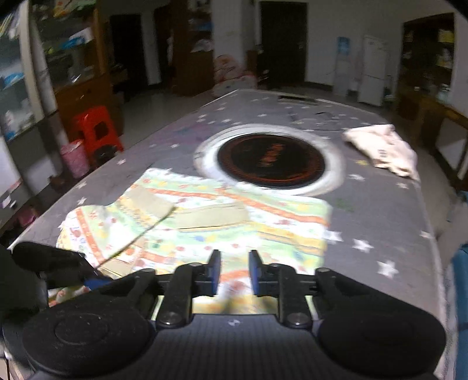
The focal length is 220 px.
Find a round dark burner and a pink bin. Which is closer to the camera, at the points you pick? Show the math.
Round dark burner: pixel (273, 161), depth ≈ 42.8 cm
Pink bin: pixel (73, 153), depth ≈ 138.1 cm
Compare the depths: 42.8 < 138.1
Closer to the camera: round dark burner
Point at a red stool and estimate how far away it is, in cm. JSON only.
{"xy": [98, 135], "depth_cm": 164.7}
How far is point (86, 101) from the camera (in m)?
1.639
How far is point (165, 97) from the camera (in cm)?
359.1
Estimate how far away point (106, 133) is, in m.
1.726
